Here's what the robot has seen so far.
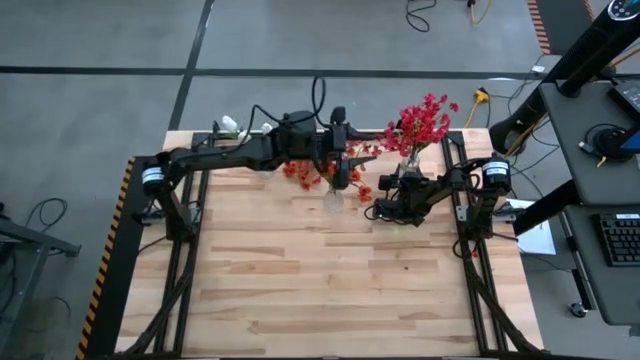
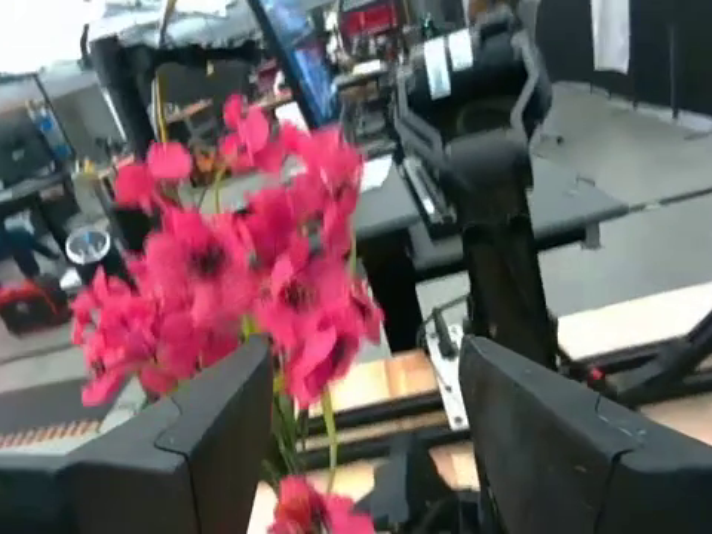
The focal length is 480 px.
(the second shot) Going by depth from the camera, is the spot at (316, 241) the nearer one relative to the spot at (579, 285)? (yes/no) Yes.
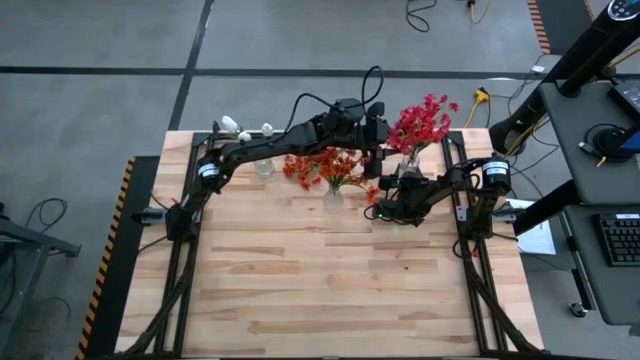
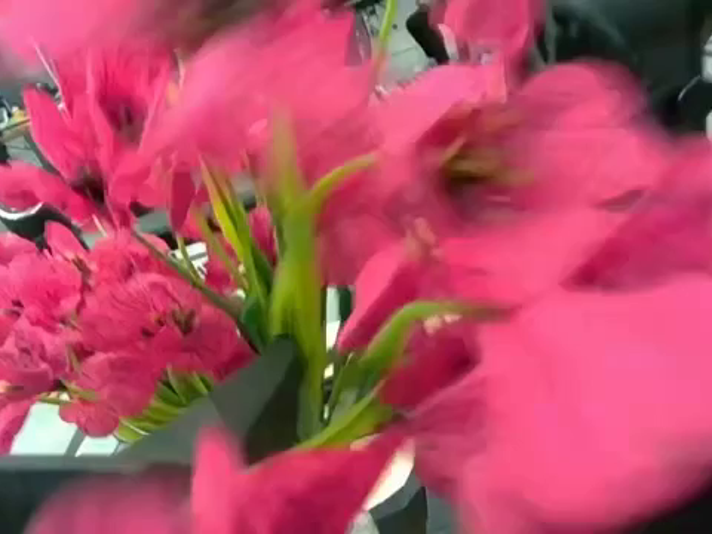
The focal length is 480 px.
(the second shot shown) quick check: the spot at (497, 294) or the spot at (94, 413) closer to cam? The spot at (497, 294).
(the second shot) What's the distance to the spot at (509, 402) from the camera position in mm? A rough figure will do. Roughly 83 mm.
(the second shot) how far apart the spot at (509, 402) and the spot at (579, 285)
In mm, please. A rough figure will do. Roughly 2371 mm.
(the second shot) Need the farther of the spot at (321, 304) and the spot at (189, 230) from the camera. The spot at (189, 230).
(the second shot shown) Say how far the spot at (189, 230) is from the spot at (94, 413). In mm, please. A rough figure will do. Roughly 2539 mm.
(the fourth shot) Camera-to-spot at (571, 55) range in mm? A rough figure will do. Roughly 178 mm.
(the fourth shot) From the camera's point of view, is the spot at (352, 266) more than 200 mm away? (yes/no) No.
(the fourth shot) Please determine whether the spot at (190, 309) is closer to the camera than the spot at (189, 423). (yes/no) No.
